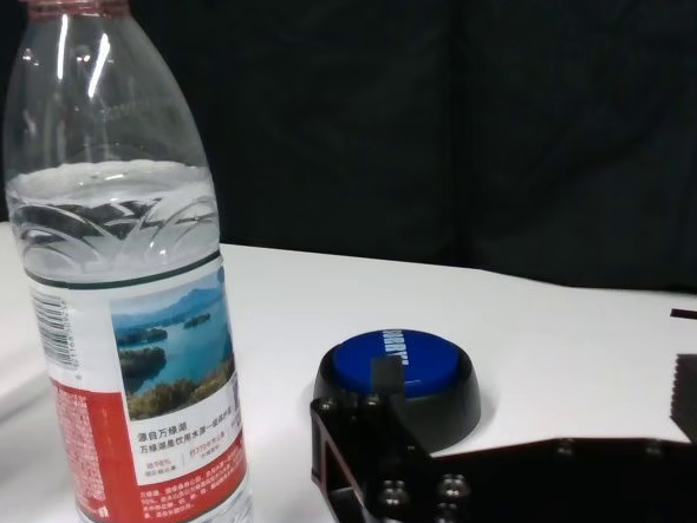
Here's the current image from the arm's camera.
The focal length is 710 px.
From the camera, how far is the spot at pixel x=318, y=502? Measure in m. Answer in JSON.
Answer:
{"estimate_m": 0.310}
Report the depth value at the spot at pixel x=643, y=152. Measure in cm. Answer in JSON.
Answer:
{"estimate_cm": 49.3}
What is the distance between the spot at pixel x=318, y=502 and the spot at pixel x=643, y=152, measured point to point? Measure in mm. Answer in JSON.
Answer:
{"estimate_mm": 336}
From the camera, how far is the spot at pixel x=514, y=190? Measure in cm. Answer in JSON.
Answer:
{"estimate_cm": 54.9}
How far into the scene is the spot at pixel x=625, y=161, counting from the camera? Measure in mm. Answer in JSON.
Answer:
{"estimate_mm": 500}
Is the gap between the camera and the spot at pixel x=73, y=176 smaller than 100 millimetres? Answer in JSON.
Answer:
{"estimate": false}
